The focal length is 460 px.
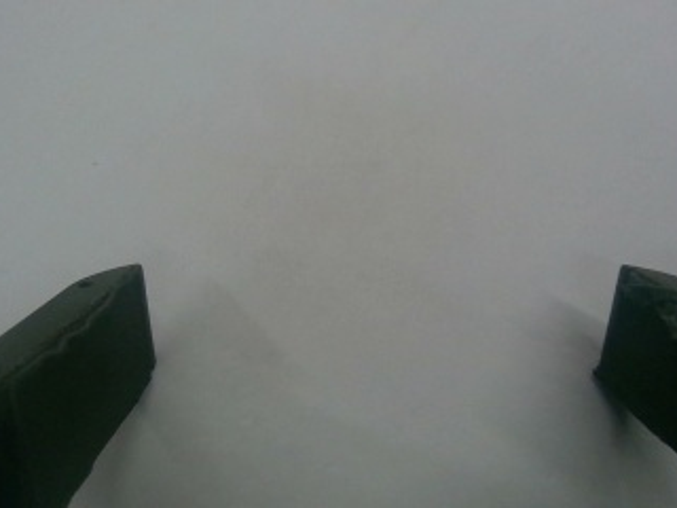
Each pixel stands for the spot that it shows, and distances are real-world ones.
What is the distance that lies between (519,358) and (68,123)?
131 millimetres

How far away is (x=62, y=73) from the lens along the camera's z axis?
0.134 metres

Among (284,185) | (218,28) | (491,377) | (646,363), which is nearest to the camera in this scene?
(646,363)

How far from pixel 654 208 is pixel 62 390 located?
0.132 metres

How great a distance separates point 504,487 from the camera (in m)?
0.087

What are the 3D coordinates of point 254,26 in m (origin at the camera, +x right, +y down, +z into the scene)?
(-0.026, -0.072, 0.144)

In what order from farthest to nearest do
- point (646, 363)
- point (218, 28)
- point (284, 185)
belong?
1. point (218, 28)
2. point (284, 185)
3. point (646, 363)

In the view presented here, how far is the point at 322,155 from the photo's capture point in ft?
0.399

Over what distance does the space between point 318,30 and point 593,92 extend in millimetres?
84

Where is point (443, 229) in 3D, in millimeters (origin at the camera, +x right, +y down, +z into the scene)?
(25, -6, 112)

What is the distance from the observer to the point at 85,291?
7.0 centimetres

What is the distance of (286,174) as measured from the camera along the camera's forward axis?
119 millimetres

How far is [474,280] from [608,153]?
55mm

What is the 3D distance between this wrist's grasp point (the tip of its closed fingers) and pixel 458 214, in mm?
27

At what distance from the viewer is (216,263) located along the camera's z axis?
4.23 inches

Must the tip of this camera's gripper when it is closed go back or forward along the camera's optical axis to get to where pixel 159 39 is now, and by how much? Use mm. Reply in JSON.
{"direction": "forward", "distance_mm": 29}

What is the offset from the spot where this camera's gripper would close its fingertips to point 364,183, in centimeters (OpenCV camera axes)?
(-0.1, -2.5, 0.5)

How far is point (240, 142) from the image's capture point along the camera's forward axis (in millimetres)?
123

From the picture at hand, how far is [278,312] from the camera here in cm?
10.3

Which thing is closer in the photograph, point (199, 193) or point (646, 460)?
point (646, 460)

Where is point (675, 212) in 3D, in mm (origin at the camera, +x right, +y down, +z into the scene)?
(84, -10, 115)

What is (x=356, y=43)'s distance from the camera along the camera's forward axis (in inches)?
5.56

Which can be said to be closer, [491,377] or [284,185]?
[491,377]

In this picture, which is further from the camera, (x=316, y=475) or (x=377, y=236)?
(x=377, y=236)

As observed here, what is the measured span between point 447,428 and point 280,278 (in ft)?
0.157

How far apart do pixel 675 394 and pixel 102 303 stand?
0.088 m

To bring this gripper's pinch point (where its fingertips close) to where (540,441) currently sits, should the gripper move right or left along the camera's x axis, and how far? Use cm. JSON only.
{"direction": "right", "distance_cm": 3.2}
